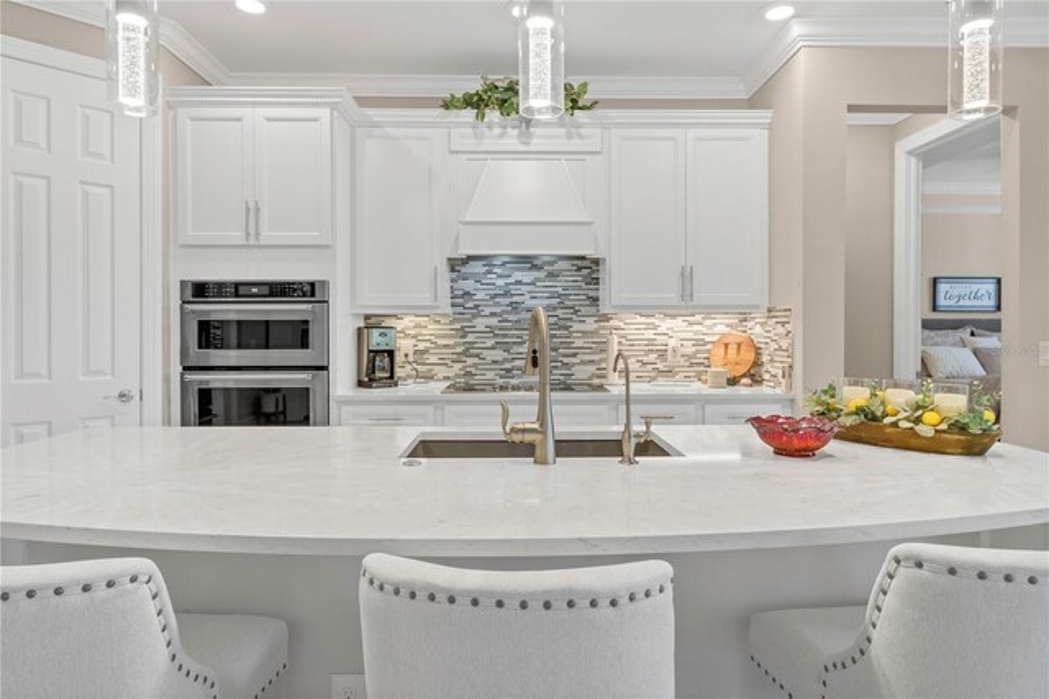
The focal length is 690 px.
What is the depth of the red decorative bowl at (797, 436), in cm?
184.7
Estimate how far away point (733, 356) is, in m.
4.152
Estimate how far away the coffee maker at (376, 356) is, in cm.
400.0
